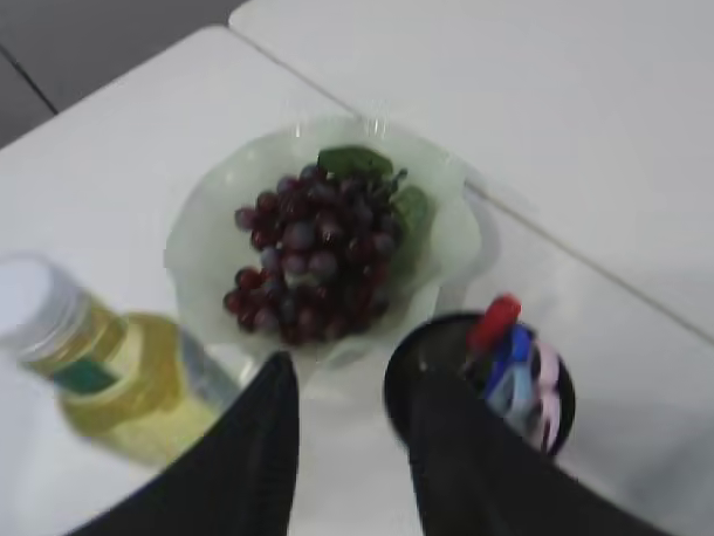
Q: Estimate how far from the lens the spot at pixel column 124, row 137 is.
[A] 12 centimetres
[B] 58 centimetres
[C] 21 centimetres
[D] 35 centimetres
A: [B]
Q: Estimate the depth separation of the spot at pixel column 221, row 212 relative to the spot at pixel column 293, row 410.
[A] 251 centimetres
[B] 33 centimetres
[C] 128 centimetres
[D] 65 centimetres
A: [B]
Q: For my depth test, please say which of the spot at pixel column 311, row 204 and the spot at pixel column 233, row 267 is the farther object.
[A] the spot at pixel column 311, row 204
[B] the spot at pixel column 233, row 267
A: [B]
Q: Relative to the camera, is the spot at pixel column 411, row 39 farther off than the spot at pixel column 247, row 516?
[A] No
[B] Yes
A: [B]
